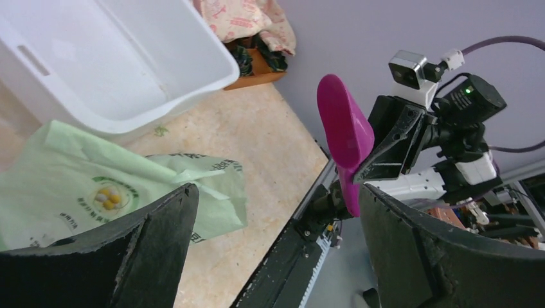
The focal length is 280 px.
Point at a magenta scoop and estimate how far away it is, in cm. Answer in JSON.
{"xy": [347, 126], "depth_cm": 29.0}
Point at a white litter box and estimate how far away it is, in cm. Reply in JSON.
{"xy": [112, 63], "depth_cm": 51.5}
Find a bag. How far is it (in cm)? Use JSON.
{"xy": [78, 181], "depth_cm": 22.0}
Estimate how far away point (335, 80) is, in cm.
26.8
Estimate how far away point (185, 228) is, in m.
0.129
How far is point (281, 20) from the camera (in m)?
0.849
